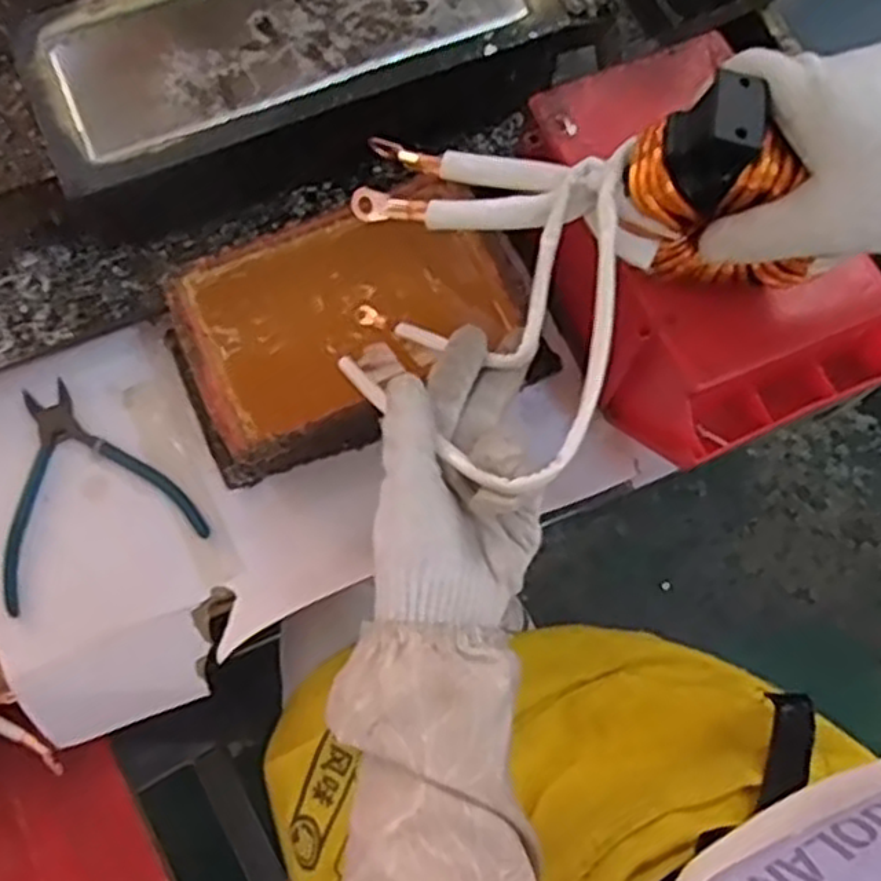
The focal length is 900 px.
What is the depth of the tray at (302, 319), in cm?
57.5
